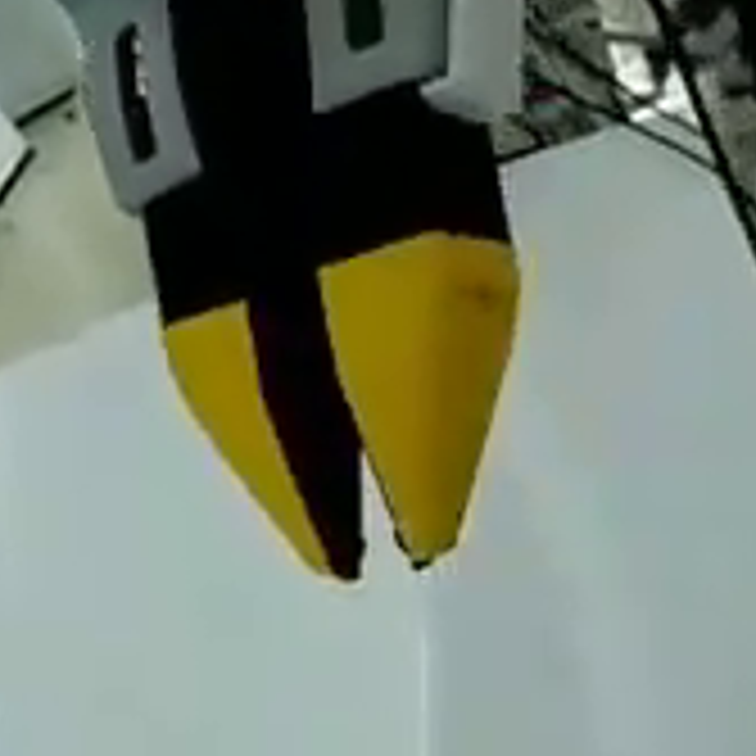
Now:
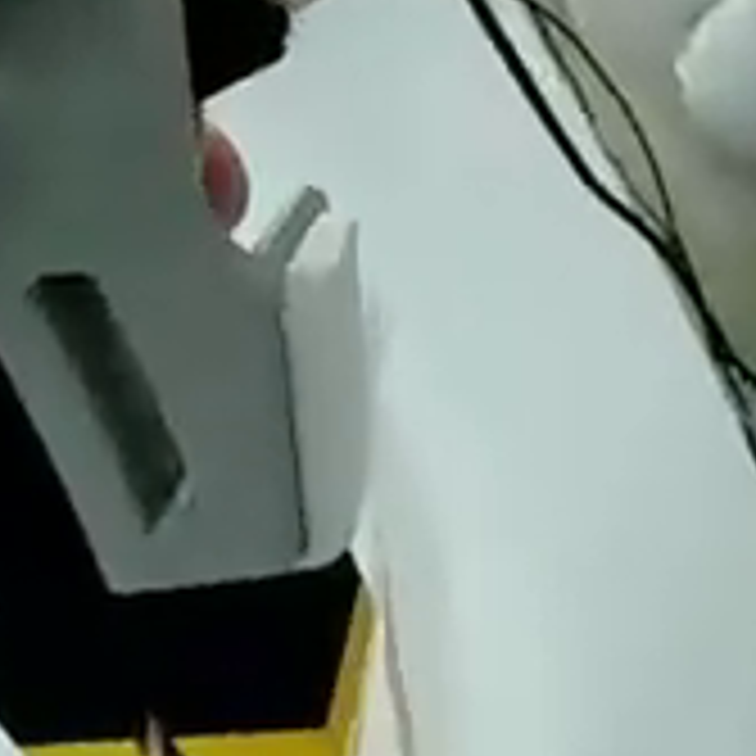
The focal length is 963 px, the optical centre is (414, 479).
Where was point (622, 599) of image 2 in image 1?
[753, 735]
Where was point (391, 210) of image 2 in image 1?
[586, 359]
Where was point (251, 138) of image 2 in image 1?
hidden
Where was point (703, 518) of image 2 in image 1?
out of view
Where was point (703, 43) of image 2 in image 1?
out of view
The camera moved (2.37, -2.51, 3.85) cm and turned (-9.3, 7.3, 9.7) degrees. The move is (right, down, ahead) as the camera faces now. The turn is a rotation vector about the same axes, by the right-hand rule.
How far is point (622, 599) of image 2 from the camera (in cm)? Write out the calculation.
Match in image 1: (753, 735)
Lens distortion: too large to triangulate
Depth: about 38.4 cm
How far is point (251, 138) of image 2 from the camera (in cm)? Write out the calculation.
Match in image 1: hidden, so can't triangulate
Depth: about 63.8 cm
